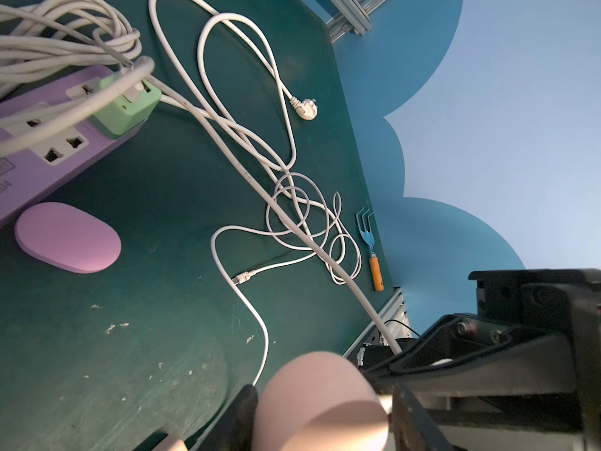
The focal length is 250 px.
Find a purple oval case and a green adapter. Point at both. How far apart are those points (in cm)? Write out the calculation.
Purple oval case: pixel (62, 236), depth: about 18.4 cm
Green adapter: pixel (123, 114), depth: about 18.9 cm
Gap in the image plane: about 9.3 cm
Depth gap = 18.9 - 18.4 = 0.5 cm
Total distance = sqrt(gap in the image plane^2 + depth gap^2) = sqrt(9.3^2 + 0.5^2) = 9.3 cm
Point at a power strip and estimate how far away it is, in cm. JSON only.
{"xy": [72, 149], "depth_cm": 19.1}
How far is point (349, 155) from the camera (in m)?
0.636
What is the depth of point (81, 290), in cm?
20.4
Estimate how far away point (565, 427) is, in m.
0.103
